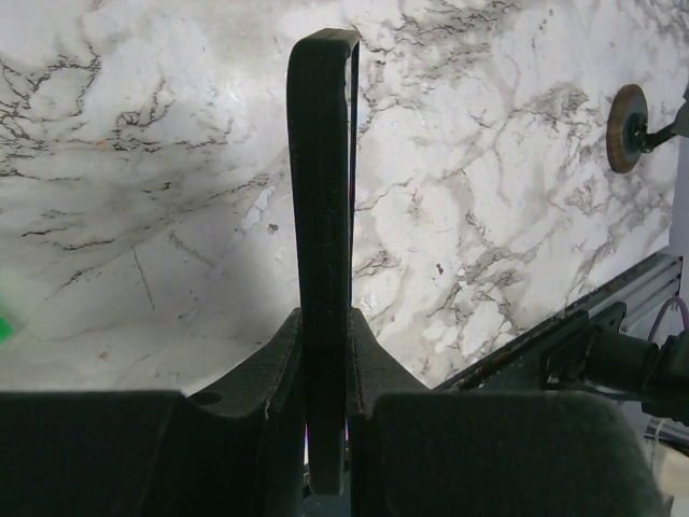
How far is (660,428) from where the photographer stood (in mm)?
685

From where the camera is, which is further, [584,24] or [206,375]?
[584,24]

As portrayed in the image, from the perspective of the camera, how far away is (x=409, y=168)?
0.27m

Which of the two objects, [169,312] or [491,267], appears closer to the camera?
[169,312]

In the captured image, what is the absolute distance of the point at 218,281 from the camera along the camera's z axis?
20.2 centimetres

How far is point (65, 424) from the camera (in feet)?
0.10

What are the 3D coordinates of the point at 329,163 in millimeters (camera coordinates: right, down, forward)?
(-4, -21, 88)

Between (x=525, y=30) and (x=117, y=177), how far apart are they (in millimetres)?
310

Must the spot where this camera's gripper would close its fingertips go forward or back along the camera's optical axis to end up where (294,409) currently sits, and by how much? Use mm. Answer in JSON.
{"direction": "back", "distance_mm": 56}

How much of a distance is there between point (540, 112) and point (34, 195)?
0.36 metres

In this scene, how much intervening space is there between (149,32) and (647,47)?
530 millimetres

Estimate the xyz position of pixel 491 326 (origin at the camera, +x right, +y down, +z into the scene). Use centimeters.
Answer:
(12.2, 5.4, 36.0)

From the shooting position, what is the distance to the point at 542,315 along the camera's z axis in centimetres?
41.4

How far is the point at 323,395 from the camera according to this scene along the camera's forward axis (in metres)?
0.12

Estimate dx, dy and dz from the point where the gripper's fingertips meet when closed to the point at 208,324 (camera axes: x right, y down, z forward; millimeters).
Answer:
(-60, 10, 53)

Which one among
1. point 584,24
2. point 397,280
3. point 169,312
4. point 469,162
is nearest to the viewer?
point 169,312

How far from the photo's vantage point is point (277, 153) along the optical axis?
0.689 feet

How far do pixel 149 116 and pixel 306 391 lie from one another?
0.13m

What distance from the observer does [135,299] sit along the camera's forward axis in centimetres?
18.0

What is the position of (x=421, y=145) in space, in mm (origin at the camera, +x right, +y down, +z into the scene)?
(47, -76, 272)

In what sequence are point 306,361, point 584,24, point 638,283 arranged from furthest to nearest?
point 638,283 → point 584,24 → point 306,361

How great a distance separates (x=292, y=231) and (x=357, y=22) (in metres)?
0.12

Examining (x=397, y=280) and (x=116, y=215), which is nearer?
(x=116, y=215)

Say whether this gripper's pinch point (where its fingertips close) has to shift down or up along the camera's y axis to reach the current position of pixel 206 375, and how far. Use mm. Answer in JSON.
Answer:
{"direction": "down", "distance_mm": 36}

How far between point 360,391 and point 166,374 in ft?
0.48

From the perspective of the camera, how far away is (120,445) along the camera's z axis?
31 millimetres

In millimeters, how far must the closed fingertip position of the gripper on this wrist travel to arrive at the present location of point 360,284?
111
